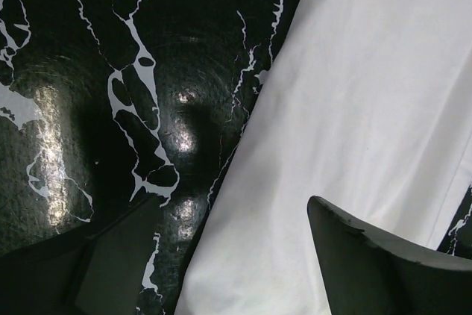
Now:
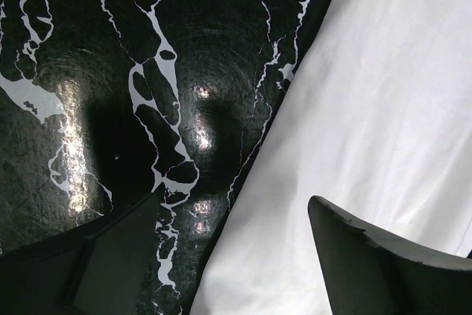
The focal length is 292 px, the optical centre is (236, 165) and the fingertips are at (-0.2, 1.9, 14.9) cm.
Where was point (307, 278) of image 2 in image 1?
[288, 277]
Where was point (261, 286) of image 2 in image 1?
[242, 287]
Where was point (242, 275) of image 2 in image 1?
[223, 277]
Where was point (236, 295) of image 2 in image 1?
[218, 297]
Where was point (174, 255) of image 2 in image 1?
[156, 258]
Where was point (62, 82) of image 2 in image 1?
[40, 88]
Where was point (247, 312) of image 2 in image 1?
[230, 313]
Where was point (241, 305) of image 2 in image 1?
[224, 307]
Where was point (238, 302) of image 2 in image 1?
[220, 304]
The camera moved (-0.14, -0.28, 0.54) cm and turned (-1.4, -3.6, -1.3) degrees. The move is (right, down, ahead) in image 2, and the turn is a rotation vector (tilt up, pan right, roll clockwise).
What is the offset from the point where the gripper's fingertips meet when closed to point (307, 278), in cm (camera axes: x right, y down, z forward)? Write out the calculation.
In image 1: (288, 277)
Lens distortion: small
Without the rotation = (288, 277) rotated by (1.4, 3.6, 1.3) degrees = (304, 272)
Parallax in y = 272 - 278 = -6 px, too small to triangulate
Depth ~ 19.8 cm
Right of the camera = (x - centre x) * depth / focal length = (307 - 236) * 19.8 / 292 = 4.8 cm
Down from the camera = (y - centre y) * depth / focal length = (278 - 165) * 19.8 / 292 = 7.7 cm
Offset = (right, down, depth) - fingertips = (4.8, 7.7, 19.8) - (-0.2, 1.9, 14.9) = (5.0, 5.8, 4.9) cm
Is that point where the fingertips would close? no
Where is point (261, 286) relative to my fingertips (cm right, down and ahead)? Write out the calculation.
In image 1: (242, 287)
Lens distortion: small
Without the rotation = (242, 287) rotated by (1.4, 3.6, 1.3) degrees = (258, 279)
Parallax in y = 279 - 286 = -7 px, too small to triangulate
Depth ~ 18.8 cm
Right of the camera = (x - centre x) * depth / focal length = (261 - 236) * 18.8 / 292 = 1.6 cm
Down from the camera = (y - centre y) * depth / focal length = (286 - 165) * 18.8 / 292 = 7.8 cm
Offset = (right, down, depth) - fingertips = (1.6, 7.8, 18.8) - (-0.2, 1.9, 14.9) = (1.8, 5.9, 3.9) cm
Is that point where the fingertips would close? no
